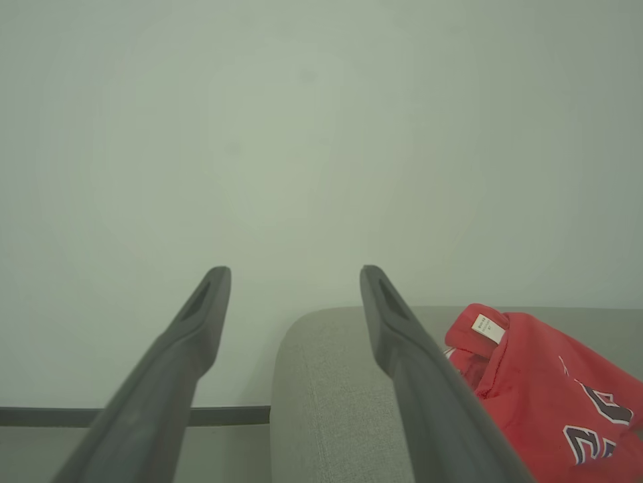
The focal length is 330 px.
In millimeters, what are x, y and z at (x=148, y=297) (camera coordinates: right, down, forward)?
(-338, 108, 606)

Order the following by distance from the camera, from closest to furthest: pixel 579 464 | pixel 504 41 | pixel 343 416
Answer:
pixel 579 464 < pixel 343 416 < pixel 504 41

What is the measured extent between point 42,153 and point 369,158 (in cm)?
56.3

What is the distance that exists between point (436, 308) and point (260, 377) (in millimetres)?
400

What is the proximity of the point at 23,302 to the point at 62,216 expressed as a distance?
19.9 centimetres

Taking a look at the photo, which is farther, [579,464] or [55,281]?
[55,281]

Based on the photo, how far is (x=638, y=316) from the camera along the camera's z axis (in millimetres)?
580

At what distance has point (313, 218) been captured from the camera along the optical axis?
0.613 m

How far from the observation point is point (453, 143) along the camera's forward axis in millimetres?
605

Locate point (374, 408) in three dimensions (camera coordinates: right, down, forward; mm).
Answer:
(58, 182, 338)

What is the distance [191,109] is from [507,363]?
57.0 centimetres

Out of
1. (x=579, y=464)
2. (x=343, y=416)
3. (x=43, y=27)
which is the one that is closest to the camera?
(x=579, y=464)

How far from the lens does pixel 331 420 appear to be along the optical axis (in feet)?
1.099

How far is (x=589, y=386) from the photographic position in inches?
10.52

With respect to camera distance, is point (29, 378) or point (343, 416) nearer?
point (343, 416)

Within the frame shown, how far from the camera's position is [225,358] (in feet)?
2.159

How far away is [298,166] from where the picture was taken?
1.919ft

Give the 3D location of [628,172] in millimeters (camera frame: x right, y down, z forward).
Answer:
(633, -144, 663)

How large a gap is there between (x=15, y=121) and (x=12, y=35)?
0.130m

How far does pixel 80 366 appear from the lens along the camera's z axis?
0.617 meters

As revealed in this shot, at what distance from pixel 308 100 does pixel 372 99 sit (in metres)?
0.110

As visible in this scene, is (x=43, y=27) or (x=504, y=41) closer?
(x=43, y=27)

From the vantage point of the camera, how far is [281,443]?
0.384 meters
